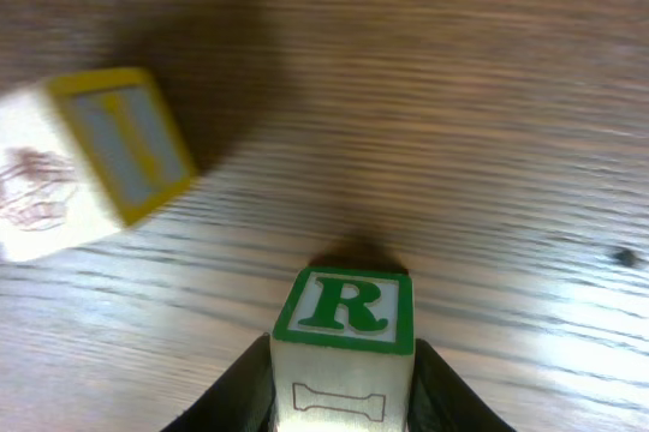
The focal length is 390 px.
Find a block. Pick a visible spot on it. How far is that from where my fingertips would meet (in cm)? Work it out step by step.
Where the fingertips would meet: pixel (339, 358), depth ≈ 9.5 cm
Block: pixel (75, 161), depth ≈ 6.8 cm
Forward = object depth - fingertip depth = 6.8 - 9.5 = -2.7 cm
Right of the fingertips ≈ -4.7 cm
Down from the fingertips ≈ -4.4 cm
Straight-line distance = √(forward² + right² + down²) = √((-2.7)² + (-4.7)² + (-4.4)²) = 7.0 cm
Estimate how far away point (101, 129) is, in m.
0.072
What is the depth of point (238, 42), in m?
0.085
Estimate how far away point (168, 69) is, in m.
0.090
